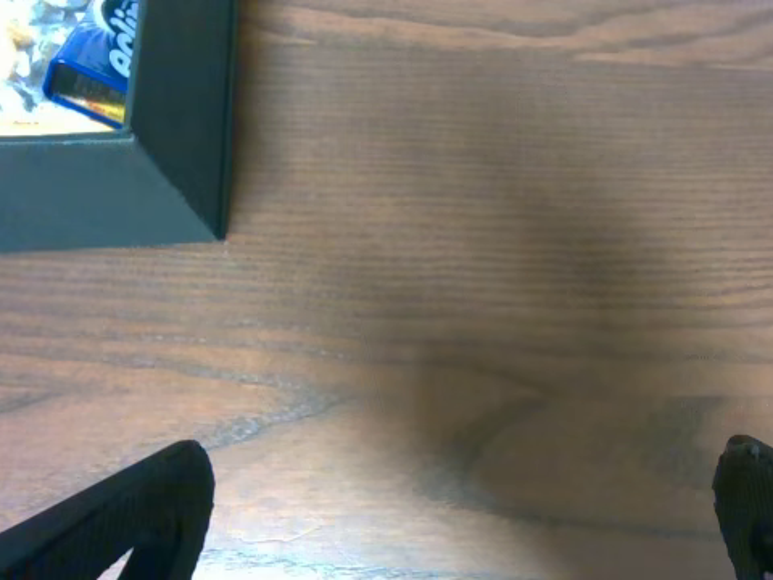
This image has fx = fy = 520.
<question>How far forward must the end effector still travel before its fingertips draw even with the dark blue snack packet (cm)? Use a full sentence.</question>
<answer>The gripper's remaining advance to be level with the dark blue snack packet is 12.5 centimeters.</answer>
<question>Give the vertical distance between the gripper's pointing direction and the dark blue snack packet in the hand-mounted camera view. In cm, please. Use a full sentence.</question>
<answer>Looking through the wrist camera, the vertical separation between the gripper's forward line and the dark blue snack packet is 6.6 centimeters up.</answer>
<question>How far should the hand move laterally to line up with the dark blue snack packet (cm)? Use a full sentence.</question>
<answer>Relative to the jaws, the side-to-side position of the dark blue snack packet is 13.1 centimeters to the left.</answer>
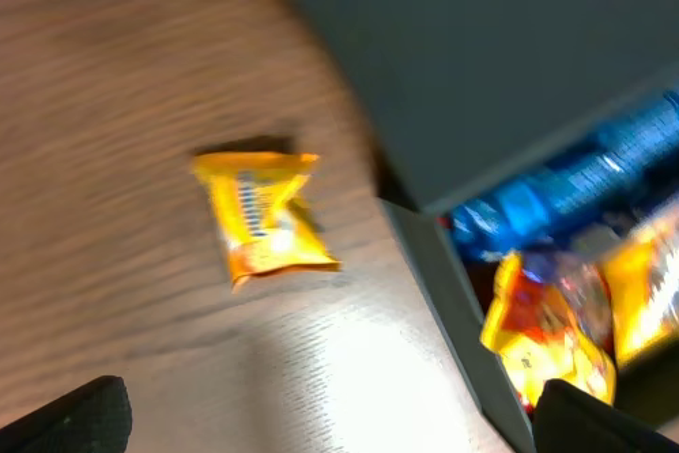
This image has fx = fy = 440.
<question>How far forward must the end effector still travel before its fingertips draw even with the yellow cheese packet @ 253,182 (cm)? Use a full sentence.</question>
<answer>The gripper's remaining advance to be level with the yellow cheese packet @ 253,182 is 14.8 centimeters.</answer>
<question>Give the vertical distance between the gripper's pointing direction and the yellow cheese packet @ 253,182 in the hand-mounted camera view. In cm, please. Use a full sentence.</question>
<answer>Looking through the wrist camera, the vertical separation between the gripper's forward line and the yellow cheese packet @ 253,182 is 0.1 centimeters up.</answer>
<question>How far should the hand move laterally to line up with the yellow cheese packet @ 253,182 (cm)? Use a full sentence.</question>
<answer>Relative to the jaws, the side-to-side position of the yellow cheese packet @ 253,182 is 3.8 centimeters to the left.</answer>
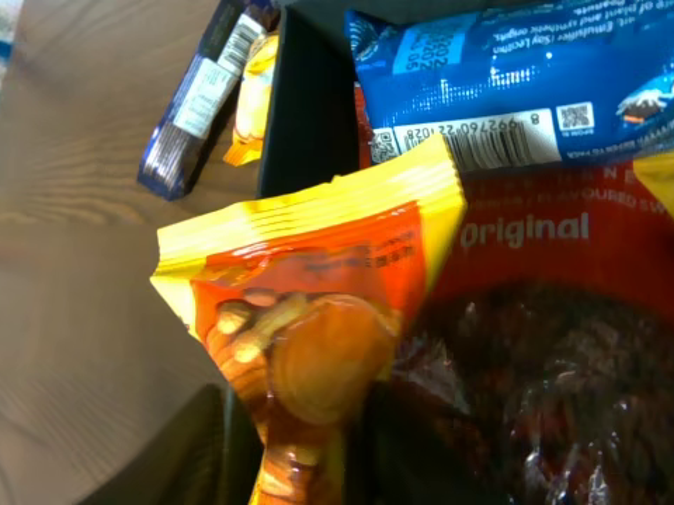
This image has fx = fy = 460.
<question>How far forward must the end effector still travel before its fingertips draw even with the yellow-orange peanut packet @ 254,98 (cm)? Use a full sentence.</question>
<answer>The gripper's remaining advance to be level with the yellow-orange peanut packet @ 254,98 is 15.0 centimeters.</answer>
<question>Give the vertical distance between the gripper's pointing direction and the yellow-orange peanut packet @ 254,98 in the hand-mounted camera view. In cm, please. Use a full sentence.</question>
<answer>Looking through the wrist camera, the vertical separation between the gripper's forward line and the yellow-orange peanut packet @ 254,98 is 4.7 centimeters up.</answer>
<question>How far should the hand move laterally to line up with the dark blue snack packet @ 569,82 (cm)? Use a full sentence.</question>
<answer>Relative to the jaws, the side-to-side position of the dark blue snack packet @ 569,82 is 5.4 centimeters to the right.</answer>
